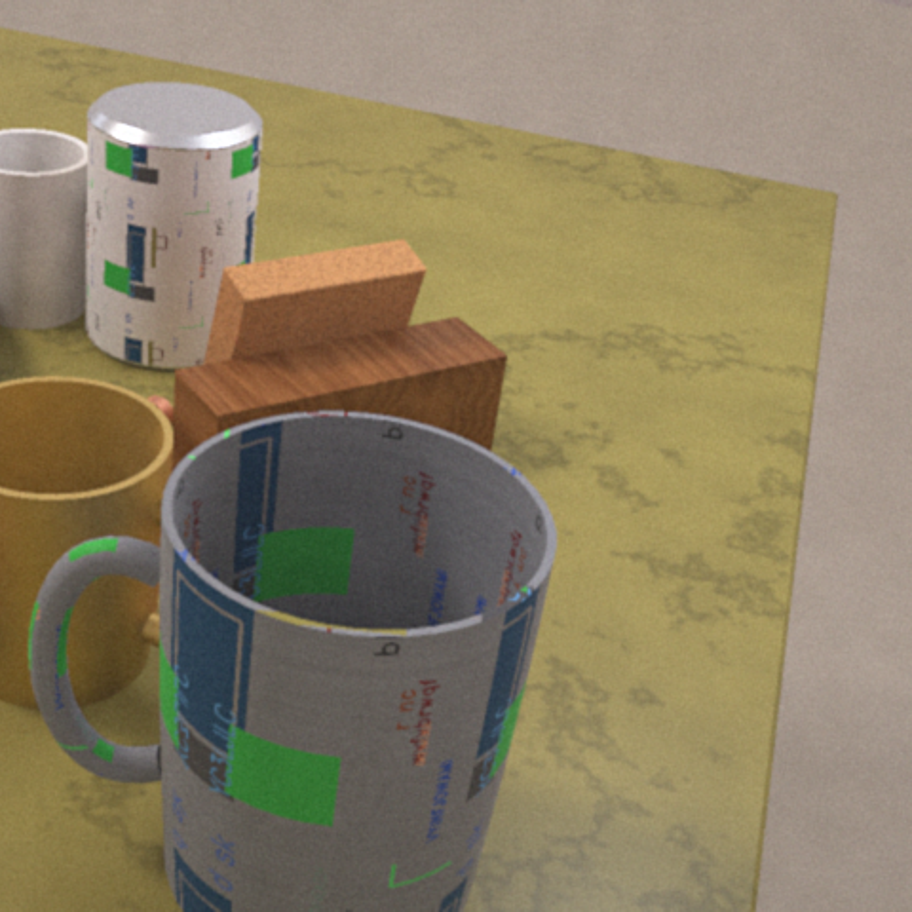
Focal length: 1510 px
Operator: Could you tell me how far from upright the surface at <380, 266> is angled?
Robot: 74°.
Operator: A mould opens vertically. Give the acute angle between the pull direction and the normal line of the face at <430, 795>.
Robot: 88°.
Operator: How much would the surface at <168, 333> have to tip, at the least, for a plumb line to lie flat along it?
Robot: 0°.
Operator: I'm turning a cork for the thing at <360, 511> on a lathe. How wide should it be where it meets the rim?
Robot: 9.3 centimetres.
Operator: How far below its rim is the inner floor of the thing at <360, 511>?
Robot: 11.7 centimetres.
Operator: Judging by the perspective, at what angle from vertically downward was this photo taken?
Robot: 59°.
